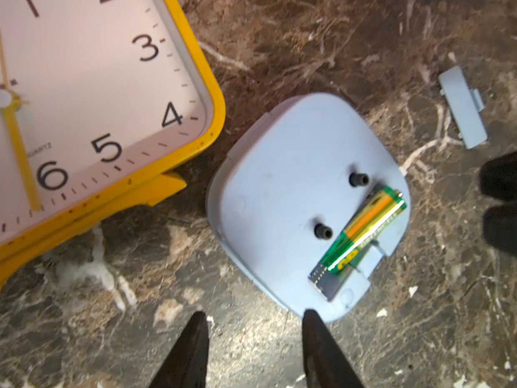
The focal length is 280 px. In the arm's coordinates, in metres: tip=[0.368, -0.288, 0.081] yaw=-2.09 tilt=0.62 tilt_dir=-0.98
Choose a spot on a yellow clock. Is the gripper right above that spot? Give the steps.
Yellow clock: pixel (41, 93)
Going straight down, the gripper lands at: (218, 272)
Gap right in the picture ~ -0.076 m
Gap up in the picture ~ 0.079 m
Picture right, in the arm's axes = (cos(yaw), sin(yaw)) = (cos(-2.09), sin(-2.09)) = (-0.496, -0.868)
Picture up, in the arm's axes = (-sin(yaw), cos(yaw)) = (0.868, -0.496)
Move = gap right * picture right + gap up * picture up = -0.076 * (-0.496, -0.868) + 0.079 * (0.868, -0.496) = (0.106, 0.027) m
Target = tip + move = (0.368, -0.288) + (0.106, 0.027) = (0.474, -0.261) m
Distance to move = sqrt(0.106**2 + 0.027**2) = 0.109 m
Lined up (within 0.02 m)? 0.109 >= 0.02, so no
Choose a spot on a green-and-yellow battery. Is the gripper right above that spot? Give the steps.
Green-and-yellow battery: pixel (386, 204)
Going straight down, the gripper lands at: (218, 272)
Gap right in the picture ~ 0.074 m
Gap up in the picture ~ 0.036 m
Picture right, in the arm's axes = (cos(yaw), sin(yaw)) = (cos(-2.09), sin(-2.09)) = (-0.496, -0.868)
Picture up, in the arm's axes = (-sin(yaw), cos(yaw)) = (0.868, -0.496)
Move = gap right * picture right + gap up * picture up = 0.074 * (-0.496, -0.868) + 0.036 * (0.868, -0.496) = (-0.005, -0.082) m
Target = tip + move = (0.368, -0.288) + (-0.005, -0.082) = (0.363, -0.370) m
Distance to move = sqrt((-0.005)**2 + (-0.082)**2) = 0.082 m
Lined up (within 0.02 m)? 0.082 >= 0.02, so no
